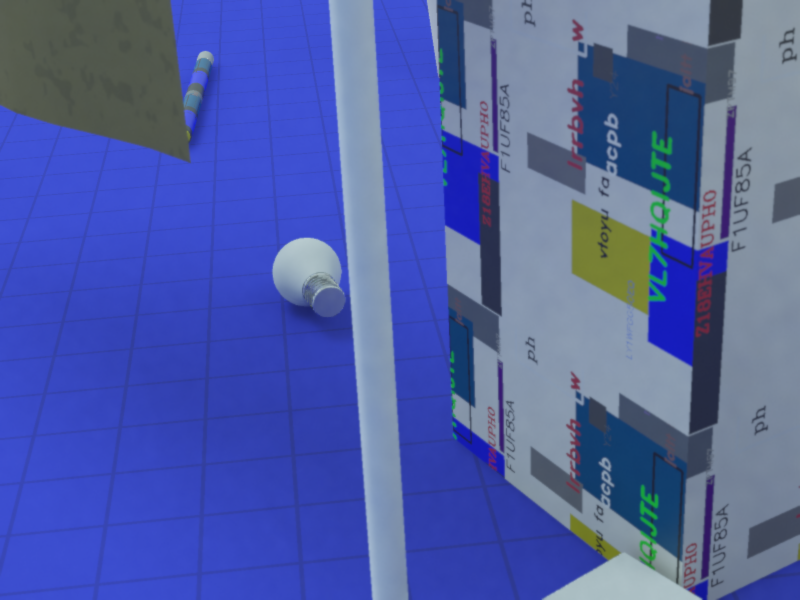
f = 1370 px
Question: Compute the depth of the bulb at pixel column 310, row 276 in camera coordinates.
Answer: Around 462 mm.

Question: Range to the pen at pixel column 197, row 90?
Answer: Its depth is about 691 mm.

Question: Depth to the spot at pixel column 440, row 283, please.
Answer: Its depth is about 491 mm.

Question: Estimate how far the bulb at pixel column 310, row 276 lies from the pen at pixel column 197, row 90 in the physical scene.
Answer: Just about 260 mm.

